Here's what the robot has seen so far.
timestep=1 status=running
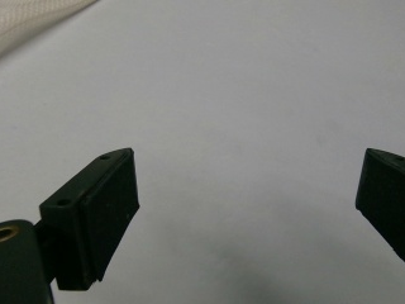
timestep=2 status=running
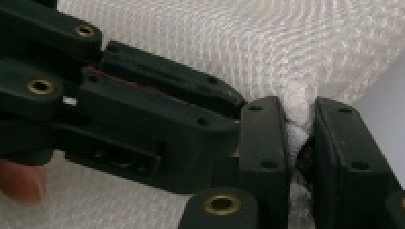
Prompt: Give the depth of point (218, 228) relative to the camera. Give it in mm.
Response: 63

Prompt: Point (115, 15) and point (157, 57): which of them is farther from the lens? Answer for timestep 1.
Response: point (115, 15)

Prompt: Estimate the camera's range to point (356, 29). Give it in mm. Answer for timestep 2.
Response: 117

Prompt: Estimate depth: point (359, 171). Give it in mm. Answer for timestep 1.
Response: 165

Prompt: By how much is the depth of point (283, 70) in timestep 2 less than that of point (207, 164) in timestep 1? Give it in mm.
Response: 67

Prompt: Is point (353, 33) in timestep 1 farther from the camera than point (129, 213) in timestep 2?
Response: yes

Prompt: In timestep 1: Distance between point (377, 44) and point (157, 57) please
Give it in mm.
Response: 203

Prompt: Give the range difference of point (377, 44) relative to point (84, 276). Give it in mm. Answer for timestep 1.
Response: 176

